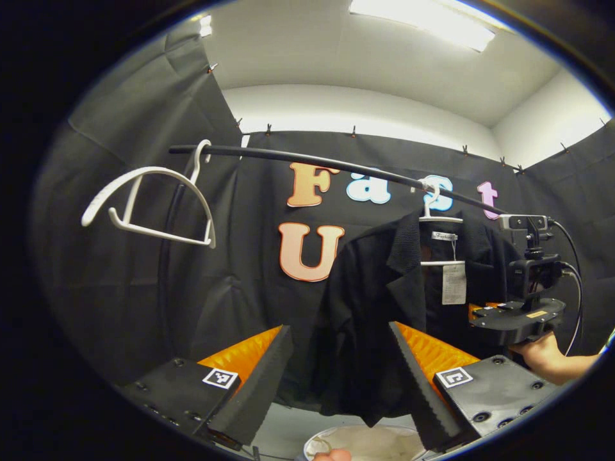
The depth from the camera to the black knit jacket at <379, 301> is 13.8 inches.
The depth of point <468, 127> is 59.1 inches.
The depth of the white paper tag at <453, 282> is 12.0 inches.
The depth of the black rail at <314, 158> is 13.4 inches.
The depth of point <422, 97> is 60.2 inches.
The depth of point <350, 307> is 15.4 inches.
